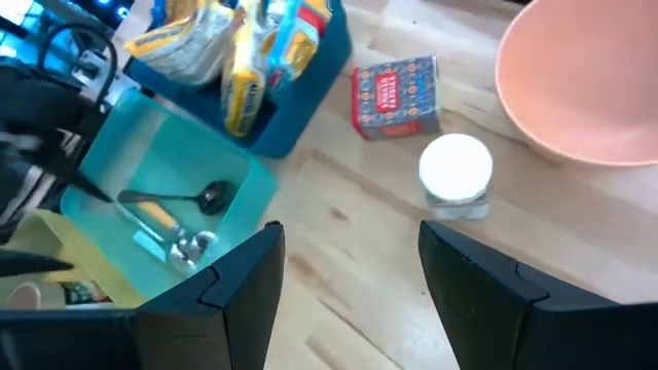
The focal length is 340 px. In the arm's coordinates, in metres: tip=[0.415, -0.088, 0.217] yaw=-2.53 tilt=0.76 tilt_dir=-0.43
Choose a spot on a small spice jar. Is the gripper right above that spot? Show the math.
Small spice jar: pixel (455, 165)
Going straight down, the gripper lands at: (446, 265)
Error right in the image ≈ 0.024 m
Error up in the image ≈ 0.058 m
Image right, in the arm's axes = (cos(yaw), sin(yaw)) = (cos(-2.53), sin(-2.53)) = (-0.819, -0.574)
Image up, in the arm's axes = (-sin(yaw), cos(yaw)) = (0.574, -0.819)
Move = error right × image right + error up × image up = 0.024 × (-0.819, -0.574) + 0.058 × (0.574, -0.819) = (0.014, -0.061) m
New position = tip + move = (0.415, -0.088) + (0.014, -0.061) = (0.429, -0.149) m
Length of the move = √(0.014² + (-0.061)²) = 0.063 m
Lined up (within 0.02 m)? 0.063 ≥ 0.02, so no
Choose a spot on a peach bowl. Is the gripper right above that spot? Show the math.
Peach bowl: pixel (577, 63)
Going straight down, the gripper lands at: (446, 265)
Error right in the image ≈ 0.123 m
Error up in the image ≈ 0.164 m
Image right, in the arm's axes = (cos(yaw), sin(yaw)) = (cos(-2.53), sin(-2.53)) = (-0.819, -0.574)
Image up, in the arm's axes = (-sin(yaw), cos(yaw)) = (0.574, -0.819)
Move = error right × image right + error up × image up = 0.123 × (-0.819, -0.574) + 0.164 × (0.574, -0.819) = (-0.007, -0.205) m
New position = tip + move = (0.415, -0.088) + (-0.007, -0.205) = (0.408, -0.293) m
Length of the move = √((-0.007)² + (-0.205)²) = 0.205 m
Lined up (within 0.02 m)? 0.205 ≥ 0.02, so no
